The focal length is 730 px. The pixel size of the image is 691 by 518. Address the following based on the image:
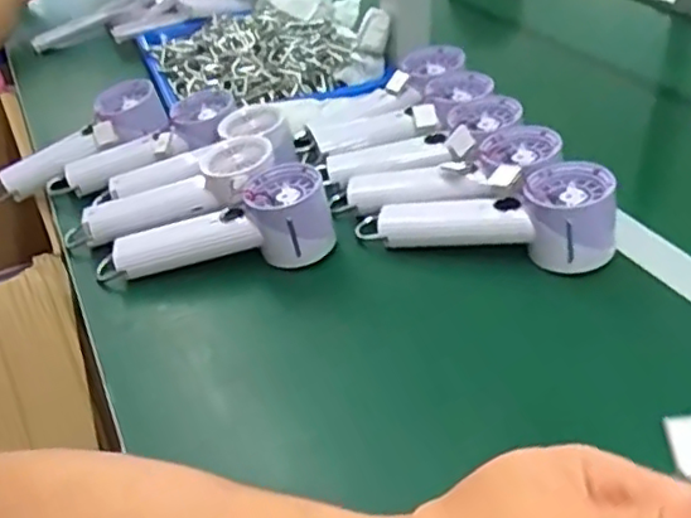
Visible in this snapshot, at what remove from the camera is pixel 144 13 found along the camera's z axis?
1080 millimetres

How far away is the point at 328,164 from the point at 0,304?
0.31m

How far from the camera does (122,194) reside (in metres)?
0.64

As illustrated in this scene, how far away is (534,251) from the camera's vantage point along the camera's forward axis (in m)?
0.56

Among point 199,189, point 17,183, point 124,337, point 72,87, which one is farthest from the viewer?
point 72,87

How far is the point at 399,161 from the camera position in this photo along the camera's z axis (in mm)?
656

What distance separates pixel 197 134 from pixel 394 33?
0.871 ft

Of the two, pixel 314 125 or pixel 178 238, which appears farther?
pixel 314 125

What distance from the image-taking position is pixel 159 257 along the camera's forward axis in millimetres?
585

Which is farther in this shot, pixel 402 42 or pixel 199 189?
pixel 402 42

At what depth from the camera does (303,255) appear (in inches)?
22.86

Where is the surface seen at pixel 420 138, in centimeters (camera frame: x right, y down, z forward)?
(6.7, -11.0, 66.8)

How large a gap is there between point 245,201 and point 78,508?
12.10 inches

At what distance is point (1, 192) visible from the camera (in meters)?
0.71

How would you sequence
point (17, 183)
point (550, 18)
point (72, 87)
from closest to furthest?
1. point (17, 183)
2. point (72, 87)
3. point (550, 18)

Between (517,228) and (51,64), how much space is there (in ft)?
2.57

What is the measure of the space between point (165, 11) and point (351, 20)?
0.33 m

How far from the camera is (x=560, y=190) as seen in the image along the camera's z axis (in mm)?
566

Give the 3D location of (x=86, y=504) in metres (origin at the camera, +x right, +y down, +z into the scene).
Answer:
(-0.114, 0.108, 0.312)

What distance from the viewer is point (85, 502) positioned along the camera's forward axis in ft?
1.02

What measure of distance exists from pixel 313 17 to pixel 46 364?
512 millimetres

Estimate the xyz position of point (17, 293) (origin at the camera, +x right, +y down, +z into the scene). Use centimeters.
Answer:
(-28.4, 2.9, 61.2)
